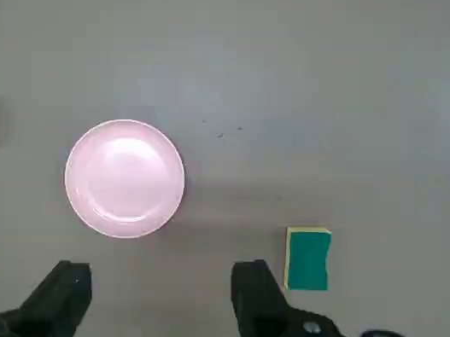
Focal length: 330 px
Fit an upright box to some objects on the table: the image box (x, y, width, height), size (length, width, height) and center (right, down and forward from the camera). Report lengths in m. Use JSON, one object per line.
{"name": "pink plate", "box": [65, 119, 119, 119], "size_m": [0.194, 0.194, 0.017], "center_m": [-0.168, 0.018, 0.545]}

